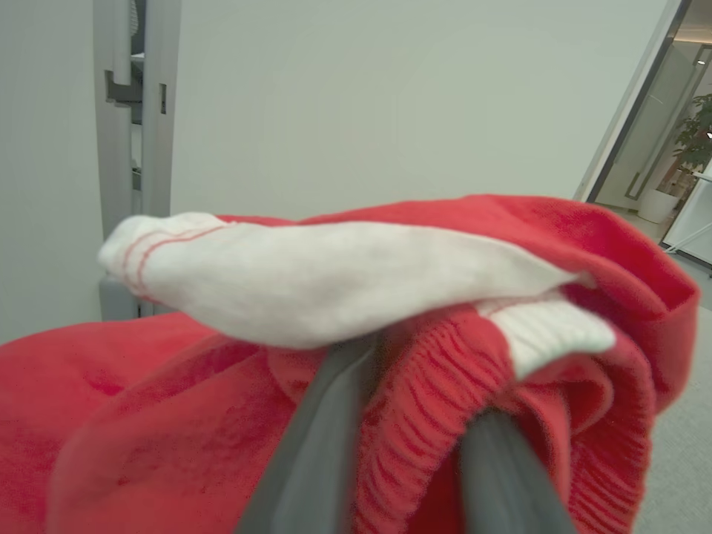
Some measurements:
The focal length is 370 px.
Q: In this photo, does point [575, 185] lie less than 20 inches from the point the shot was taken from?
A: no
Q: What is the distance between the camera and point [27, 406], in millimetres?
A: 157 millimetres
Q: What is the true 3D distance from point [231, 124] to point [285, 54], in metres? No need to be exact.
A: 0.12 metres
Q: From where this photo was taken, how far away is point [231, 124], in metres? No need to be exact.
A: 0.51 metres
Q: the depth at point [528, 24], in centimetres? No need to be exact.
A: 62 centimetres
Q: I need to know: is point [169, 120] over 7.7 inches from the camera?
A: yes
